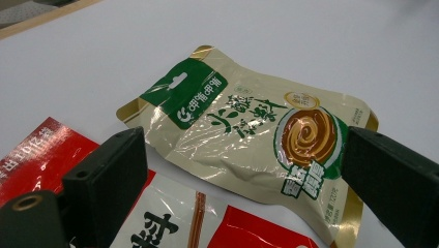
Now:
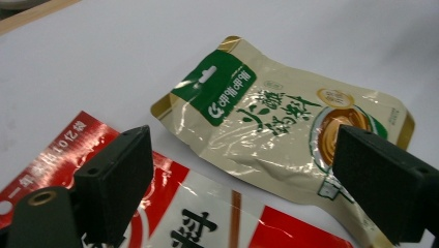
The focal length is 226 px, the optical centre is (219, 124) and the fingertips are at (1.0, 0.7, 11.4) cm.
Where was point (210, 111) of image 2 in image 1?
[178, 115]
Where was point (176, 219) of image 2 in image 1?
[138, 222]
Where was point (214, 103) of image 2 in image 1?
[184, 108]
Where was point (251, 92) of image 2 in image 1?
[221, 97]
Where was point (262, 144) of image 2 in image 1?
[229, 145]
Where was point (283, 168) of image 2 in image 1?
[248, 169]
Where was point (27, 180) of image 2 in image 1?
out of view
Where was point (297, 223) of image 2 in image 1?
[260, 222]
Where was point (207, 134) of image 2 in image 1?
[175, 137]
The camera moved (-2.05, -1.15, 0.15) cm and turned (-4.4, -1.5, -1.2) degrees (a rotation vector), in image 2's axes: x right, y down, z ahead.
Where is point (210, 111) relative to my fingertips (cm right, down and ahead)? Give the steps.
Match in image 1: (178, 115)
Lens distortion: small
Corrected for the turn = (178, 115) rotated by (4.4, 1.5, 1.2) degrees = (184, 97)
Parallax in x = 184 - 210 = -26 px
Pixels from centre = 184 - 219 = -35 px
Depth = (focal length * move right - pixels from centre * move ahead) / parallax = (226 * (-2.05) - (-35) * 0.15) / (-26) = (-463.3 - (-5.25)) / (-26) = -458.05 / (-26) = 17.6 cm
Right of the camera = (x - centre x) * depth / focal length = (210 - 219) * 17.6 / 226 = -0.7 cm
Down from the camera = (y - centre y) * depth / focal length = (111 - 124) * 17.6 / 226 = -1.0 cm
Offset = (right, down, depth) - fingertips = (-0.7, -1.0, 17.6) - (1.0, 0.7, 11.4) = (-1.7, -1.7, 6.2) cm
Would the fingertips close on that exact spot? no
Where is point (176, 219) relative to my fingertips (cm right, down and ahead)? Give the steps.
Match in image 1: (138, 222)
Lens distortion: small
Corrected for the turn = (138, 222) rotated by (4.4, 1.5, 1.2) degrees = (145, 200)
Parallax in x = 145 - 176 = -31 px
Pixels from centre = 145 - 219 = -74 px
Depth = (focal length * move right - pixels from centre * move ahead) / parallax = (226 * (-2.05) - (-74) * 0.15) / (-31) = (-463.3 - (-11.1)) / (-31) = -452.2 / (-31) = 14.6 cm
Right of the camera = (x - centre x) * depth / focal length = (176 - 219) * 14.6 / 226 = -2.8 cm
Down from the camera = (y - centre y) * depth / focal length = (219 - 124) * 14.6 / 226 = 6.1 cm
Offset = (right, down, depth) - fingertips = (-2.8, 6.1, 14.6) - (1.0, 0.7, 11.4) = (-3.8, 5.4, 3.2) cm
Would the fingertips close on that exact spot? no
